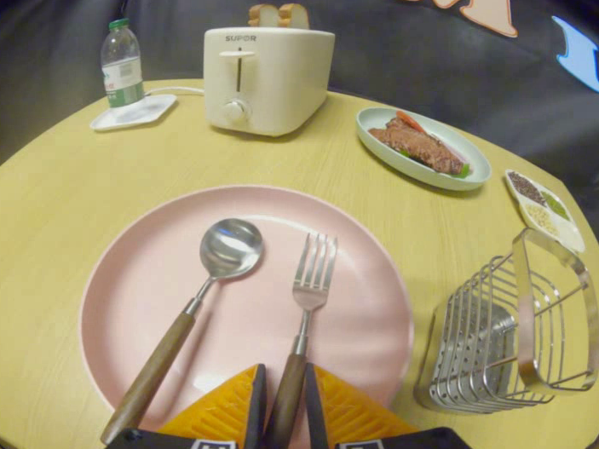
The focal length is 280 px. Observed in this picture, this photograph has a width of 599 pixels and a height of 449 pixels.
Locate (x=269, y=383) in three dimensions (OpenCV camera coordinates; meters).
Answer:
(-0.017, 0.104, 0.135)

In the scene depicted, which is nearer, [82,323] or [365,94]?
[82,323]

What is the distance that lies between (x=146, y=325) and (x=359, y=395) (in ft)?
0.451

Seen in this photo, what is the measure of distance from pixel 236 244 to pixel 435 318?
0.538 feet

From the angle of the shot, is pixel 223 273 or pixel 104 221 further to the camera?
pixel 104 221

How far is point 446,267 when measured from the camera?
22.2 cm

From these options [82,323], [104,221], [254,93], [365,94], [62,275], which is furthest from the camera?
[365,94]

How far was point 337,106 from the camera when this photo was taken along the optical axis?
17.76 inches

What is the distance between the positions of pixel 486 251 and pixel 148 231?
312mm

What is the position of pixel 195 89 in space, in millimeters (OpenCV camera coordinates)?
(-194, -305, 453)

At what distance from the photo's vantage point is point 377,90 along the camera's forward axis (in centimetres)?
56.2

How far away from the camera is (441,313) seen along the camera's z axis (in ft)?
0.600

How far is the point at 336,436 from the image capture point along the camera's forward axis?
6.7 centimetres

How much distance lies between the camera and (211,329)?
158mm

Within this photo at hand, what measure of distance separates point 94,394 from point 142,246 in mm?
130

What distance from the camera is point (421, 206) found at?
27.6cm

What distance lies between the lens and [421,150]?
29.0cm

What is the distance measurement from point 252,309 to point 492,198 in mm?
342

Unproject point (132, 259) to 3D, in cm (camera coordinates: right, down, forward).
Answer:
(-12.0, 2.5, 17.3)

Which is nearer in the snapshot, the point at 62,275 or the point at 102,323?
the point at 102,323

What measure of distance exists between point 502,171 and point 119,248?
1.770ft

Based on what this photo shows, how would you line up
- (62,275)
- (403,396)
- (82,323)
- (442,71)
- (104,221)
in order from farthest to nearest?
1. (442,71)
2. (104,221)
3. (62,275)
4. (403,396)
5. (82,323)

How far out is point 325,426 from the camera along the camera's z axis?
0.073 m
